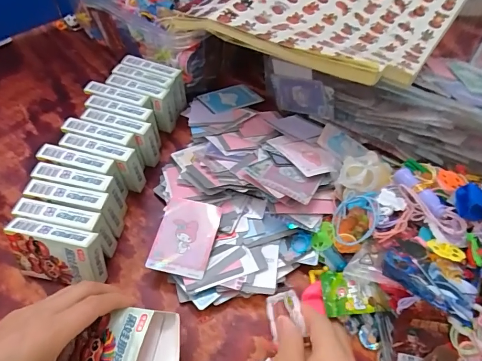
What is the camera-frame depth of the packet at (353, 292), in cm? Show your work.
Opposite edges: (322, 294), (383, 294)
Physical size across the line of sight: about 6.3 cm
Size in the image = 383 - 322 = 61 px
Focal length: about 360 px
Distance = focal length * physical size / size in the image = 360 * 6.3 / 61 = 37.2 cm
